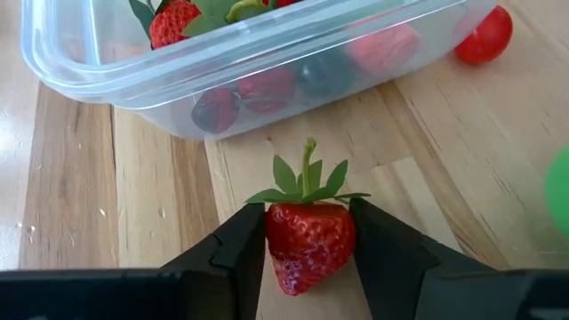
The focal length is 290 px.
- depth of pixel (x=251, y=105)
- 0.107 metres
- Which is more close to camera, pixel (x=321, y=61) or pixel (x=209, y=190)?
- pixel (x=321, y=61)
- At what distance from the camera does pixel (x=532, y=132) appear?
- 0.125 metres
